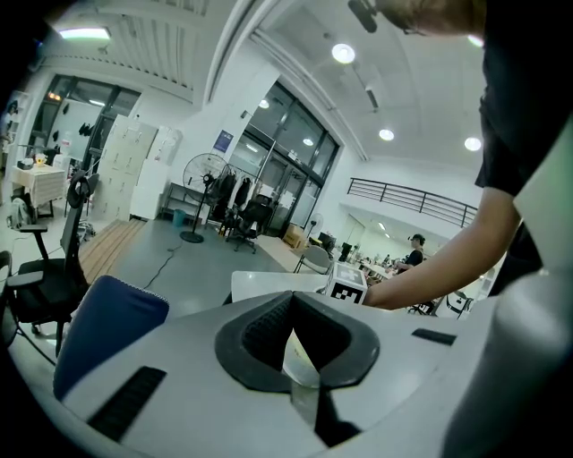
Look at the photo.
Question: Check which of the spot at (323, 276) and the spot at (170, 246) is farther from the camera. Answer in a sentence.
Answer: Checking the spot at (323, 276) against the spot at (170, 246), the farther from the camera turns out to be the spot at (170, 246).

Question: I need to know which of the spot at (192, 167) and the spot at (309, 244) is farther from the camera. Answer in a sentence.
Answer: Of the pair the spot at (192, 167) and the spot at (309, 244), the one farther out is the spot at (309, 244).

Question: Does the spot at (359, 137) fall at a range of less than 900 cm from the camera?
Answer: yes

